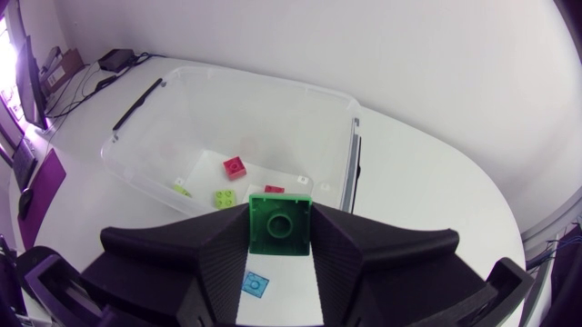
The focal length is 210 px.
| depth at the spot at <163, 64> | 631 millimeters |
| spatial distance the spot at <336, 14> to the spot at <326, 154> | 308 millimeters |
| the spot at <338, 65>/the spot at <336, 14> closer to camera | The spot at <336, 14> |
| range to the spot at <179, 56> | 640 millimeters |
